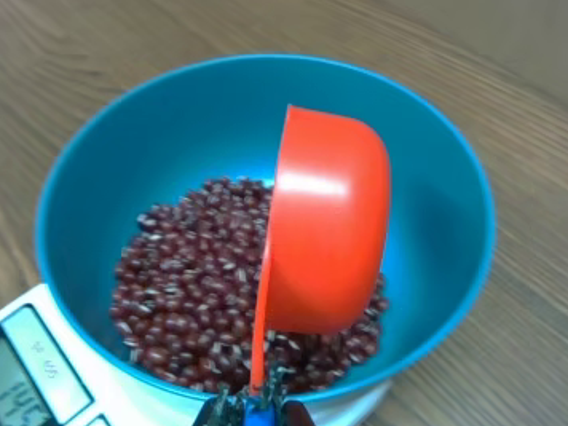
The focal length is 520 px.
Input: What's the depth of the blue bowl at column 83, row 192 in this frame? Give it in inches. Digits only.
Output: 8.4
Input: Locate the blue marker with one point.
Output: not visible
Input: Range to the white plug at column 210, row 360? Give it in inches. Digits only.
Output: no white plug in this image
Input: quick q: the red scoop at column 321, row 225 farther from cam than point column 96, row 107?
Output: no
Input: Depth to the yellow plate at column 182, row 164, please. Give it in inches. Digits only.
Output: can't see any yellow plate
